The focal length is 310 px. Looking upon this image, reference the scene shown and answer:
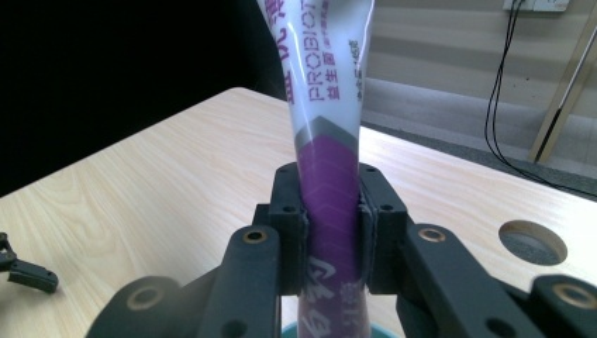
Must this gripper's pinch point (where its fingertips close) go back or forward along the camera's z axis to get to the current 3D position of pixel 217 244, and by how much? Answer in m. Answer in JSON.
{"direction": "forward", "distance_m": 0.203}

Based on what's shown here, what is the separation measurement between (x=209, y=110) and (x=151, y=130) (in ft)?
0.352

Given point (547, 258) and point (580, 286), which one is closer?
point (580, 286)

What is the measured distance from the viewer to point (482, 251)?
26.9cm

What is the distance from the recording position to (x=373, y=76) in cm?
162.0

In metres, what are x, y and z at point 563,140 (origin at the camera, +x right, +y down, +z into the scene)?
(1.067, -0.114, 1.219)

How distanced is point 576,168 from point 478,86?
1.676ft

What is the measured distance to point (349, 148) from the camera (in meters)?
0.082

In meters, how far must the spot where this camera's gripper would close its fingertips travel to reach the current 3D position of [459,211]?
0.251

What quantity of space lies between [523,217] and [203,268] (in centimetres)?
31.0

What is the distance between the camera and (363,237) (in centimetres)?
8.3

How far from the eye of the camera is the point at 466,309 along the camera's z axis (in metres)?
0.049

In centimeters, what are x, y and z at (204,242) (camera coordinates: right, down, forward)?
(-9.7, 7.8, 31.9)

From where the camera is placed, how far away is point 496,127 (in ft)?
4.439

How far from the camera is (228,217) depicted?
0.344 meters

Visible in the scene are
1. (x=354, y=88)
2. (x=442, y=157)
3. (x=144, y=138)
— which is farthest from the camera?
(x=144, y=138)

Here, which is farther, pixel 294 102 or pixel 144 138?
pixel 144 138

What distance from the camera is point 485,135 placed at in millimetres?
1406

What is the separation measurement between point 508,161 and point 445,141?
293 mm

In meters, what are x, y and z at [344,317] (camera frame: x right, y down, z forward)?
(0.013, 0.041, 0.085)

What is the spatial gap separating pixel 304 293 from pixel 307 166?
0.036 m

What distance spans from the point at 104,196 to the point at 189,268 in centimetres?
19.7

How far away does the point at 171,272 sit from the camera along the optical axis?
11.60 inches

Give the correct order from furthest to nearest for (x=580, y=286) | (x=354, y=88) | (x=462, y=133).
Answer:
(x=462, y=133), (x=354, y=88), (x=580, y=286)

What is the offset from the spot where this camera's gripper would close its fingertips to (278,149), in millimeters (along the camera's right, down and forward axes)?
(-37, -33, 327)

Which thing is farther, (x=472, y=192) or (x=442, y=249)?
(x=472, y=192)

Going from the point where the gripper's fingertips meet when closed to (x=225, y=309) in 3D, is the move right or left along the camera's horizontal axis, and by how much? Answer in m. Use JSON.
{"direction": "left", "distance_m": 0.021}
